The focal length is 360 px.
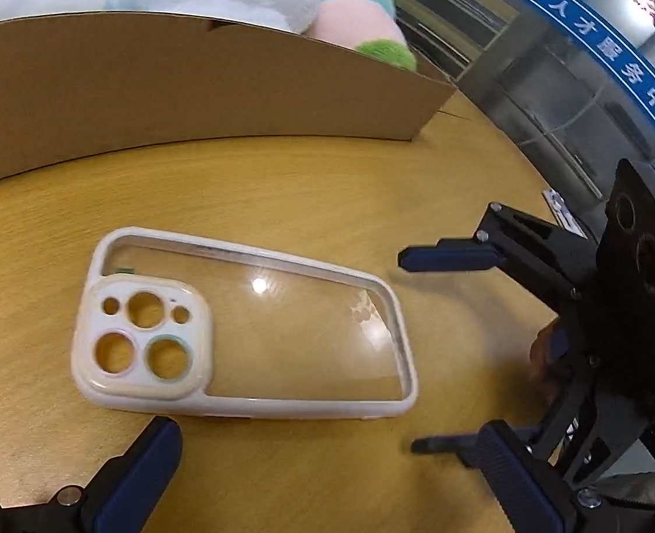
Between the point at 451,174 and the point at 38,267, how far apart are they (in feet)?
1.168

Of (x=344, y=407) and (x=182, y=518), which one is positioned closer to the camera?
(x=182, y=518)

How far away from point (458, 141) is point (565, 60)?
1.849 feet

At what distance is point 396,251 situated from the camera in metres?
0.218

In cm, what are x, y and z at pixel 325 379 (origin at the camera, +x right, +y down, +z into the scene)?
(-0.1, 4.5, 14.0)

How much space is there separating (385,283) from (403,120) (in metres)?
0.169

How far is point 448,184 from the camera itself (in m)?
0.333

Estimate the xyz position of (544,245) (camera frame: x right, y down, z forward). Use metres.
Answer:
(0.121, -0.015, 0.175)

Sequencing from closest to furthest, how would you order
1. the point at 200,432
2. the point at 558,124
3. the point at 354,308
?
1. the point at 200,432
2. the point at 354,308
3. the point at 558,124

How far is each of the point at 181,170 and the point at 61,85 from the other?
0.261 ft

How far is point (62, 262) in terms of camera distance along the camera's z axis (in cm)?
11.0

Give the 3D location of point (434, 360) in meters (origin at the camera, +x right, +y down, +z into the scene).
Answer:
(0.058, 0.049, 0.183)

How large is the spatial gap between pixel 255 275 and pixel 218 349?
1.53 inches

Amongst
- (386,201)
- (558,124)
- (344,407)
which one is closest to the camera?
(344,407)

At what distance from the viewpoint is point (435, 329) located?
0.647 ft

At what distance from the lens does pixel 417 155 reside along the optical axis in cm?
33.2

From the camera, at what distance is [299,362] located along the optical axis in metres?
0.139

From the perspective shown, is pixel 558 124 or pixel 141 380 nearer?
pixel 141 380

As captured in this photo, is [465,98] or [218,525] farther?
[465,98]

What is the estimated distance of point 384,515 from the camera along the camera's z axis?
0.117 metres

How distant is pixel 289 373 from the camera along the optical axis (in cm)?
13.4

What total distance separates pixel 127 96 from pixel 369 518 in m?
0.199

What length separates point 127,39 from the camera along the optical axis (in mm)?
95
